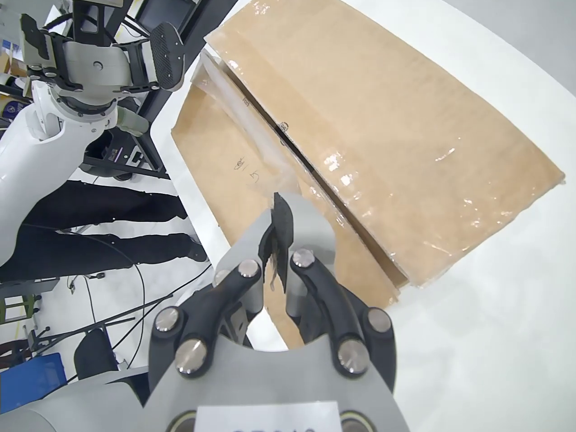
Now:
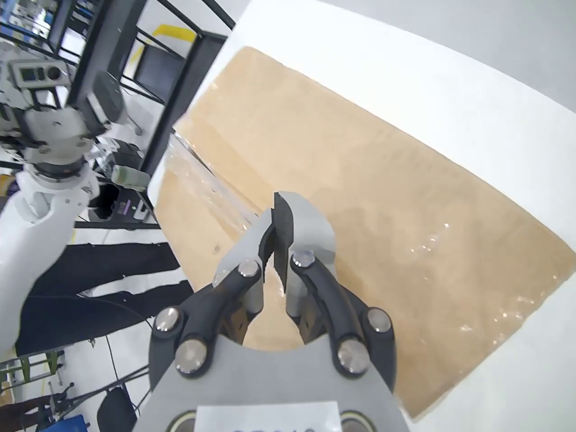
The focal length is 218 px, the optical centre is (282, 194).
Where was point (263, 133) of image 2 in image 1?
[300, 52]
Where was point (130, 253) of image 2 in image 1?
[122, 198]
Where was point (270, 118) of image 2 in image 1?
[309, 38]
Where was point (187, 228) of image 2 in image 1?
[210, 143]
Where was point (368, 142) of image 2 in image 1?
[402, 64]
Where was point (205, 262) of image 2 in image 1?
[226, 173]
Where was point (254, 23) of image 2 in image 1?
out of view
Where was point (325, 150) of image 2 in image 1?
[362, 69]
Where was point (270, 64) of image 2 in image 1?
out of view
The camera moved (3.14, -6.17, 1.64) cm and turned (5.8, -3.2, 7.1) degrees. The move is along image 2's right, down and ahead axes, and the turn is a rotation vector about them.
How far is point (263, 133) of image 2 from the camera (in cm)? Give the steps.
In image 1: (300, 52)
Lens distortion: too large to triangulate
Depth by eye: about 19.7 cm
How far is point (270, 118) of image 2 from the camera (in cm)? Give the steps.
In image 1: (309, 38)
Lens distortion: too large to triangulate
Depth by eye: about 19.5 cm
